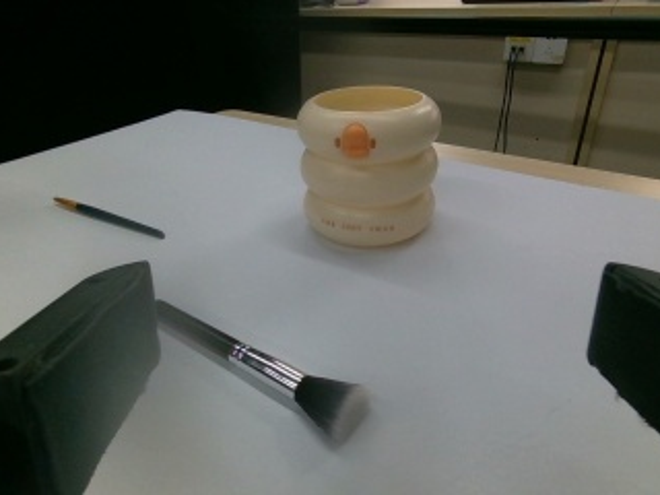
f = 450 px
Q: depth from camera for the surface at (359,341)
Use centimeters.
A: 24.8 cm
Q: How far apart, point to point, are the surface at (324,427) and the surface at (170,137) in centimeters?
A: 50.3 cm
Q: Q: distance between the surface at (467,289) and the surface at (95,283) in centimeters?
A: 24.2 cm
Q: How far is the surface at (207,364) from where the picture was taken in centimeters?
A: 23.9 cm
Q: Say the depth of the surface at (170,137). Use centimeters.
A: 59.2 cm
Q: the depth at the surface at (467,289) in centimeters?
A: 28.3 cm
Q: The surface at (343,318) — depth in centimeters?
A: 26.5 cm
Q: how far apart the surface at (343,318) and the surface at (207,364)
Use centimeters.
A: 8.0 cm
